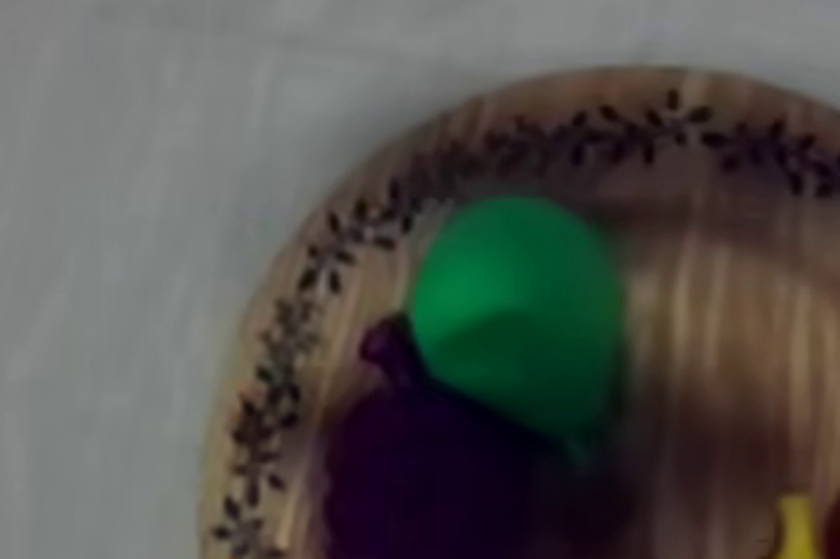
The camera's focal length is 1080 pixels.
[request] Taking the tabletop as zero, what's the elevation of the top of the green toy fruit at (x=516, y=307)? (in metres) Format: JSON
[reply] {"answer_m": 0.062}
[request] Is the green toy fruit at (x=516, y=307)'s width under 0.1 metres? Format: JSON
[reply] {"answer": true}
